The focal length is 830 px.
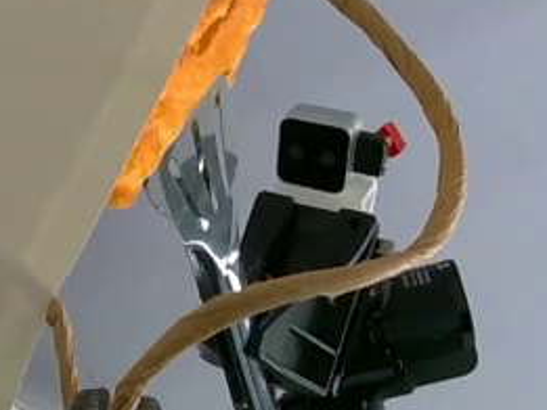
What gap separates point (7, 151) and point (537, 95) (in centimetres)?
71.9

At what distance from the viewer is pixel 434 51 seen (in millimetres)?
798

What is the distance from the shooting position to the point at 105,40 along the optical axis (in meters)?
0.161

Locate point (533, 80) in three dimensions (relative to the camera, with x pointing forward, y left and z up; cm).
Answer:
(80.9, -23.2, 10.9)

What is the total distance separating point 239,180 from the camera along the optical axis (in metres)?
0.822

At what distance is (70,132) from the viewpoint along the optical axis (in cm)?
16.3

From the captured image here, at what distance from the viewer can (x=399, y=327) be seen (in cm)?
50.5

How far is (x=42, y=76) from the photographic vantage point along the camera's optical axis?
6.26 inches

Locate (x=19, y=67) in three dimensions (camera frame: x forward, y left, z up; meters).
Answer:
(0.157, 0.049, 0.026)

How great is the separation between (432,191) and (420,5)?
0.172m

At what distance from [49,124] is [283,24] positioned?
643mm

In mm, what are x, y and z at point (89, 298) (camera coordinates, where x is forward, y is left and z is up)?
(857, 196, -99)

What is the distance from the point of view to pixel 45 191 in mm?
164

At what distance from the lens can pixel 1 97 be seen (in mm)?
158

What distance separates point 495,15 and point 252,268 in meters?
0.460

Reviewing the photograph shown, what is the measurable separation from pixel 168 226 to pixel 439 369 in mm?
386

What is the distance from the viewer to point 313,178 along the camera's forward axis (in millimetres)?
483
